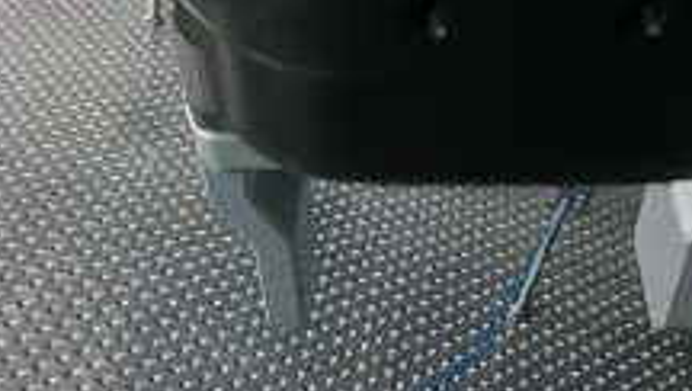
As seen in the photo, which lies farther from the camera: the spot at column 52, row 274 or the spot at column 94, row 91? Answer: the spot at column 94, row 91
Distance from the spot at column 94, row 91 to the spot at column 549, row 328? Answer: 447 mm
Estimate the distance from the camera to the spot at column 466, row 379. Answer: 687 mm
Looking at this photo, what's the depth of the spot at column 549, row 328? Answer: 747 mm
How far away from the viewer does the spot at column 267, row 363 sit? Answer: 666 mm
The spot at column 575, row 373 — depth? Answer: 713 mm
